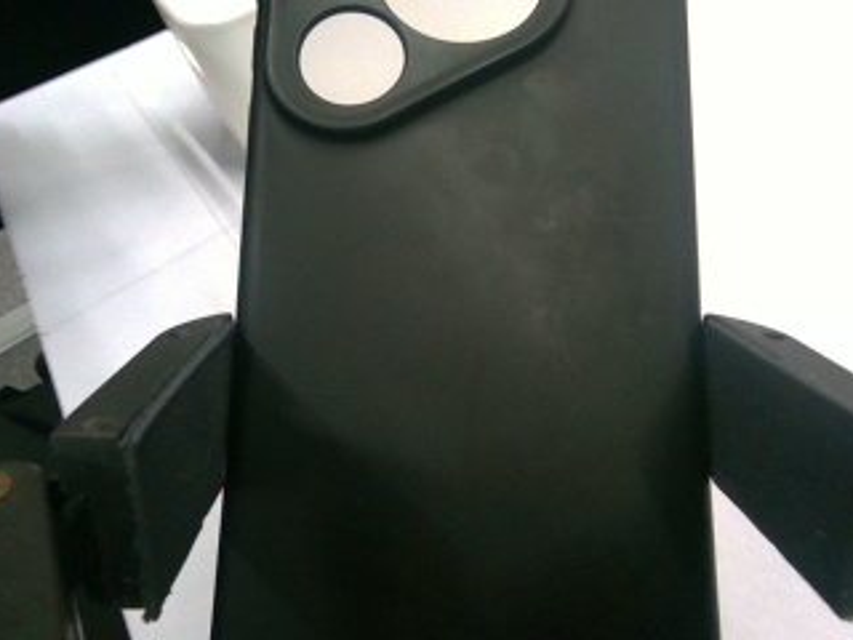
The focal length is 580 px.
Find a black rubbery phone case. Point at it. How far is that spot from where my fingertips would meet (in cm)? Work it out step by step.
Where the fingertips would meet: at (455, 353), depth ≈ 11.2 cm
Black rubbery phone case: at (467, 484), depth ≈ 8.1 cm
Ahead = object depth - fingertip depth = 8.1 - 11.2 = -3.1 cm
Right of the fingertips ≈ -0.1 cm
Down from the fingertips ≈ 1.6 cm
Straight-line distance = √(ahead² + right² + down²) = √((-3.1)² + (-0.1)² + 1.6²) = 3.5 cm
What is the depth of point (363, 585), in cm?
8.0
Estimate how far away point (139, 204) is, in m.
0.342
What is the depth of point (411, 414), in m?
0.082
